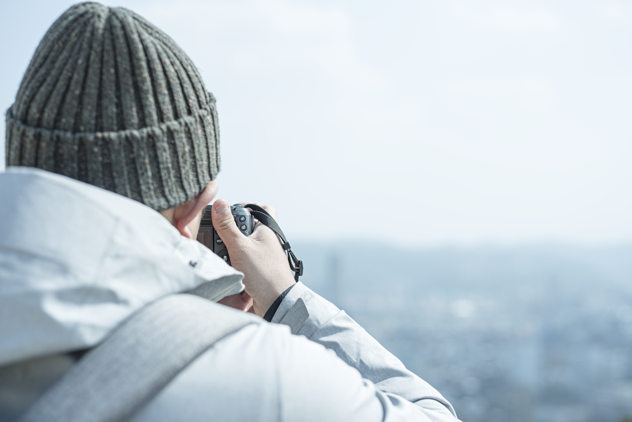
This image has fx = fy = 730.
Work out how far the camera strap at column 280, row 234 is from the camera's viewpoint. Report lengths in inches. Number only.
37.1
